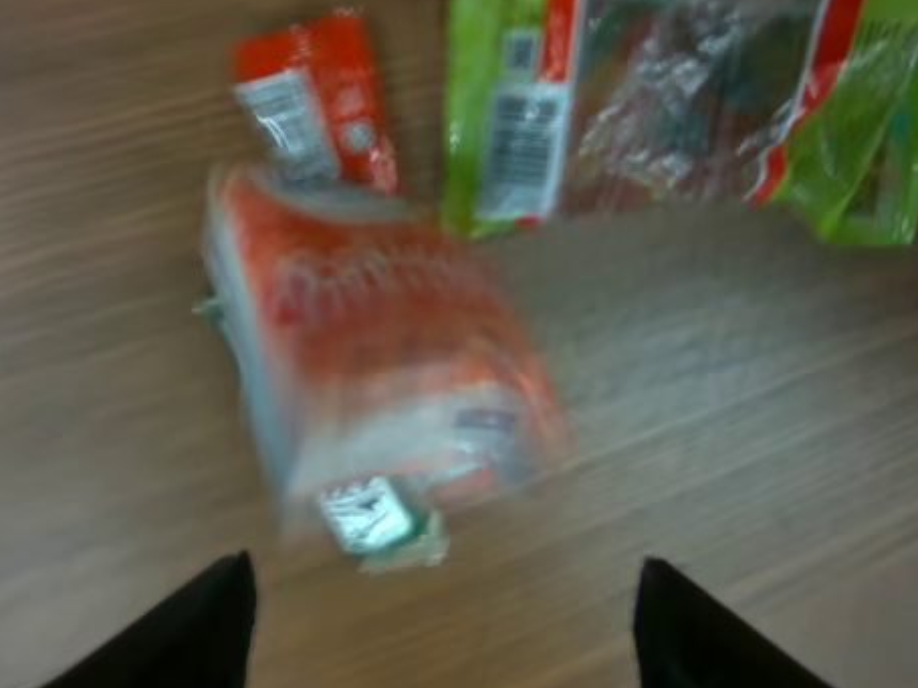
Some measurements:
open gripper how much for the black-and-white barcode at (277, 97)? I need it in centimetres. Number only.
1.6

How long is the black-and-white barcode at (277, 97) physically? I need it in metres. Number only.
0.029

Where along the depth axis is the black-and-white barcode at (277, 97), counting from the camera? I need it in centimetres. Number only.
17.6

